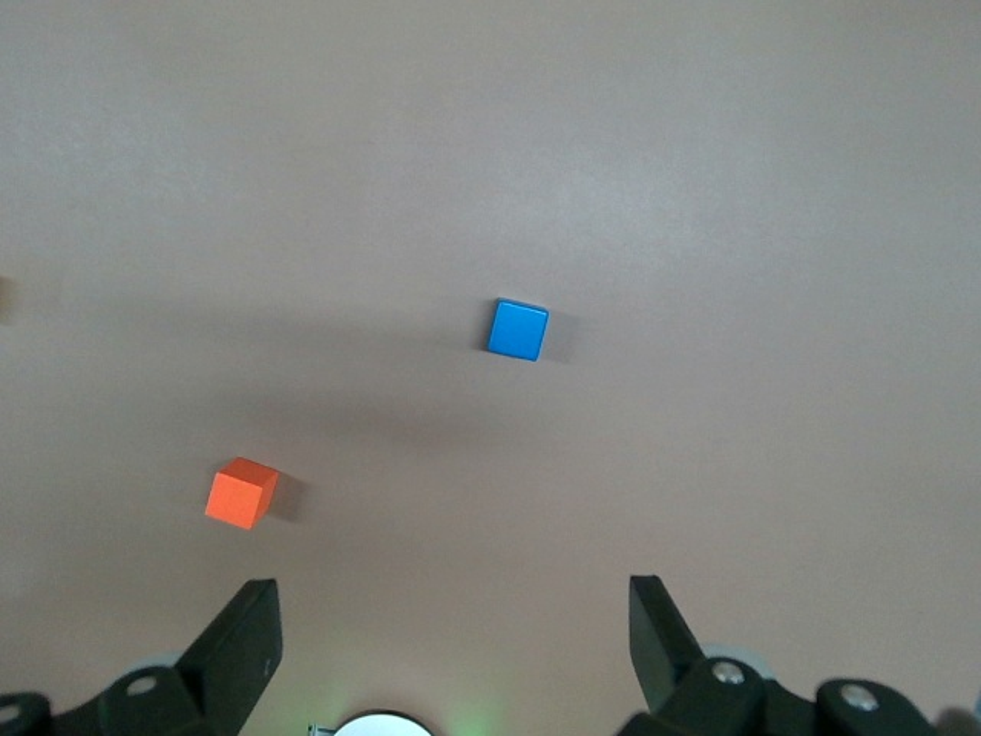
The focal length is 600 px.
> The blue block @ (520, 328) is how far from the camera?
22.5 inches.
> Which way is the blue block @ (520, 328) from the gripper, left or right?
Confirmed: right.
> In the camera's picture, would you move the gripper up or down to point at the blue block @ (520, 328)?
Needs to go up.
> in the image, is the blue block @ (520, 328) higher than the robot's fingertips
Yes.
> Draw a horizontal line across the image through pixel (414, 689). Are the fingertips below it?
No.
